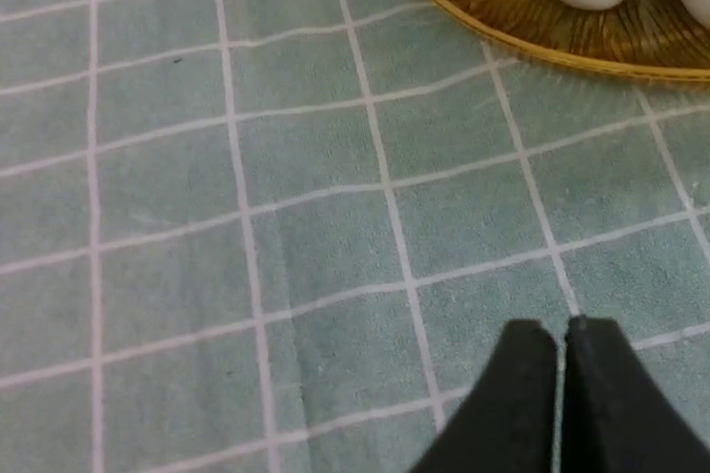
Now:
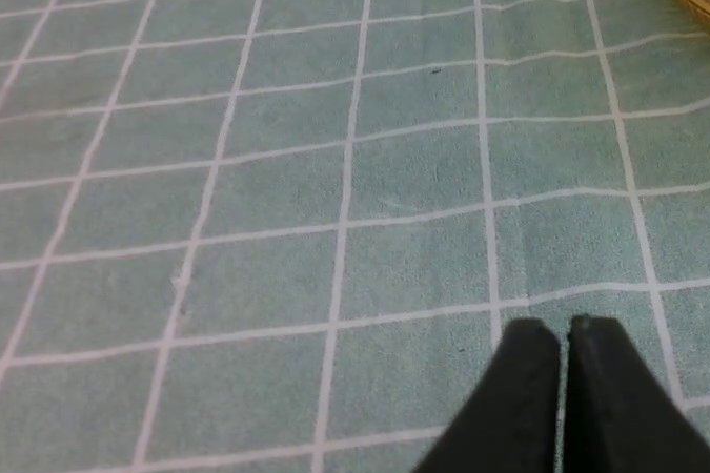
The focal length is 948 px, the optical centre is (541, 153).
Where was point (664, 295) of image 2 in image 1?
[420, 291]
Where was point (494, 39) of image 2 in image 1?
[237, 16]
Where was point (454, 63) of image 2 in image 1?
[196, 49]
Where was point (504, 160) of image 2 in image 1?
[257, 160]
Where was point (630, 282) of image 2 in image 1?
[388, 282]
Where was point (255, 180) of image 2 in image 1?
out of view
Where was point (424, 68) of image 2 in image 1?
[165, 57]
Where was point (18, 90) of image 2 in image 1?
out of view
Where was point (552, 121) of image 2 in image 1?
[303, 111]
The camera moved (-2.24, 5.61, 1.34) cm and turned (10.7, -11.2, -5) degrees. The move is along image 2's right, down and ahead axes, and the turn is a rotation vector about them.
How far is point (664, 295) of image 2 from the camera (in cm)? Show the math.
Match in image 1: (420, 291)
Lens distortion: small
Corrected for the turn = (420, 291) rotated by (-10.7, 11.2, 5) degrees = (585, 474)
Shift in y = 474 - 295 = 179 px
Pixels from centre = 474 - 153 = 321 px
Depth = (focal length * move down - pixels from centre * move ahead) / shift = (948 * 5.61 - 321 * 1.34) / 179 = (5318.28 - 430.14) / 179 = 4888.14 / 179 = 27.3 cm
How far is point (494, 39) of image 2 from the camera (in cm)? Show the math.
Match in image 1: (237, 16)
Lens distortion: small
Corrected for the turn = (237, 16) rotated by (-10.7, 11.2, 5) degrees = (439, 180)
Shift in y = 180 - 39 = 141 px
Pixels from centre = 180 - 153 = 27 px
Depth = (focal length * move down - pixels from centre * move ahead) / shift = (948 * 5.61 - 27 * 1.34) / 141 = (5318.28 - 36.18) / 141 = 5282.1 / 141 = 37.5 cm
